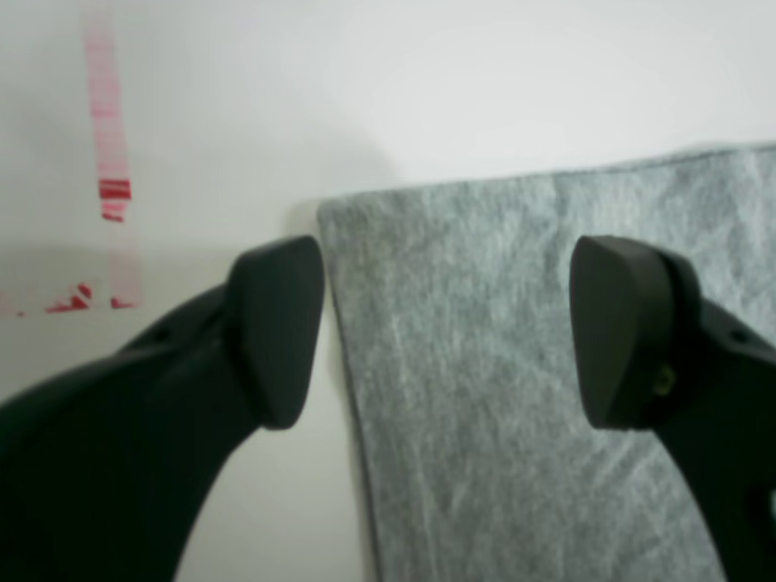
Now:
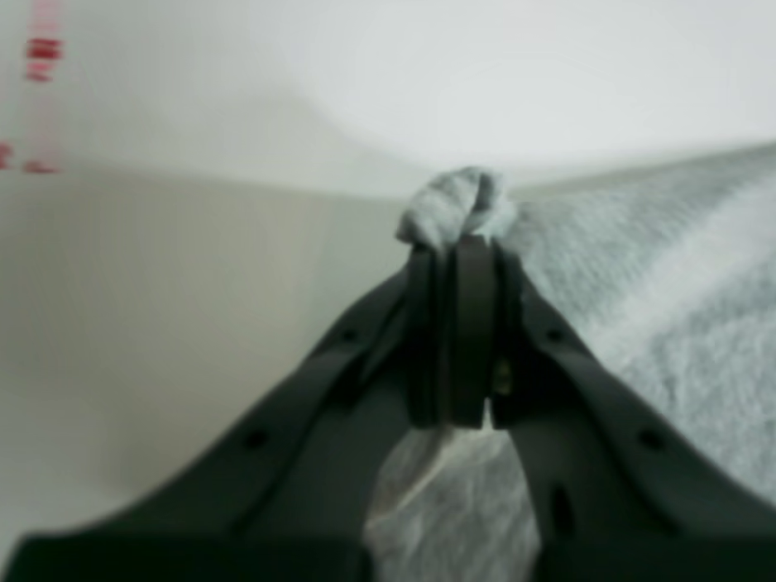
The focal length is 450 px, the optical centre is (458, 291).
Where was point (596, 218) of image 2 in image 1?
hidden
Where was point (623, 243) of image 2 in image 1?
hidden
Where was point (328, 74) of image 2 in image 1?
[375, 172]
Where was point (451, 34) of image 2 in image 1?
[489, 111]
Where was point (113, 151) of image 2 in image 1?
[185, 277]
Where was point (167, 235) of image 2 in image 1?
hidden
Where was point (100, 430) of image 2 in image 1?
hidden
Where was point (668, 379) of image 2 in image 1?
hidden
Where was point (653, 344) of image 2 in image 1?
hidden
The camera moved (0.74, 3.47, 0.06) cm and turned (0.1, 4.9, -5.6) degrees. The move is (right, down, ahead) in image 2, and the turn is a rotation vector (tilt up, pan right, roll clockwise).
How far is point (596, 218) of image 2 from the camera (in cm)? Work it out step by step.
In image 1: hidden, so can't triangulate
Estimated depth ≈ 19.0 cm
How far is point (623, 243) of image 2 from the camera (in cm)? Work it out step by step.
In image 1: hidden, so can't triangulate
Estimated depth ≈ 18.7 cm
